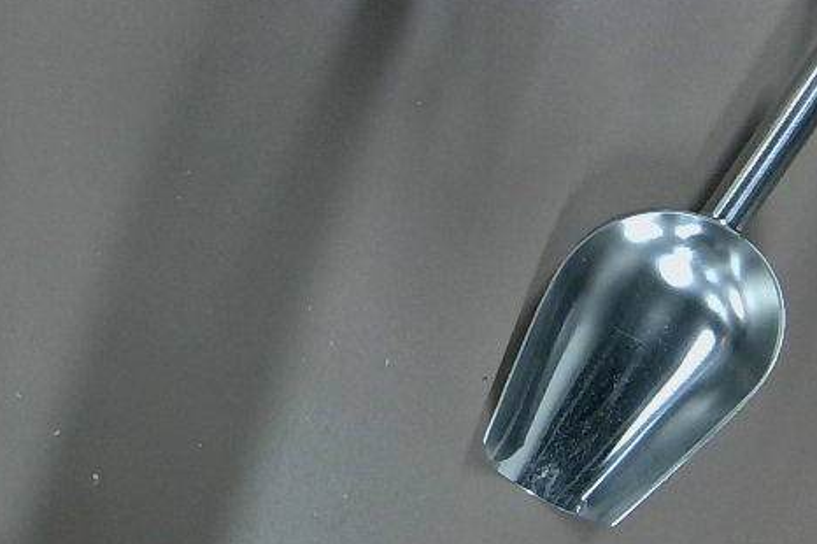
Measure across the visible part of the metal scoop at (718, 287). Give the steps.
Actual span ≈ 7.8 cm
Edge pixels: (643, 212), (777, 346)
Apparent span = √((777 - 643)² + (346 - 212)²) = 190 px
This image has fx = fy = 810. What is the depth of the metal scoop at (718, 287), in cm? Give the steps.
Depth = focal length · actual span / apparent span = 810 · 7.8 / 190 = 33.3 cm
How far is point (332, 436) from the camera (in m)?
0.371
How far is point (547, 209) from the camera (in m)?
0.374
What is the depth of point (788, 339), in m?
0.377
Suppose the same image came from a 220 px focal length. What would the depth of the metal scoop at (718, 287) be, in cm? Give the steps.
Depth = focal length · actual span / apparent span = 220 · 7.8 / 190 = 9.0 cm
